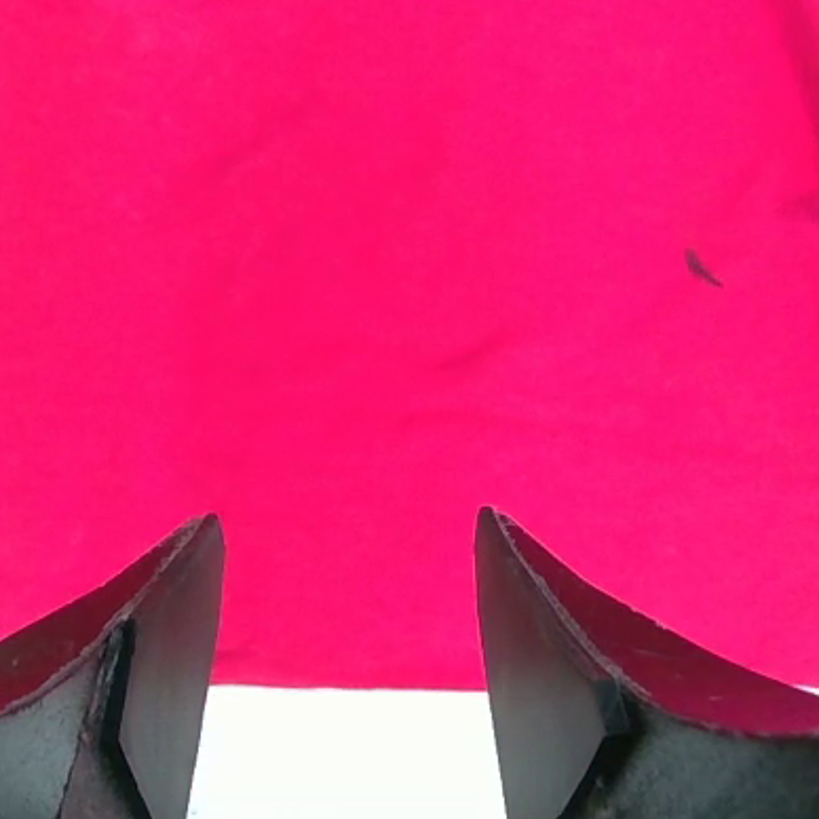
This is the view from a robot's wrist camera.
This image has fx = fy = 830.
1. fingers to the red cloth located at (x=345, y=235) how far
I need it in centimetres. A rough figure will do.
around 15 cm
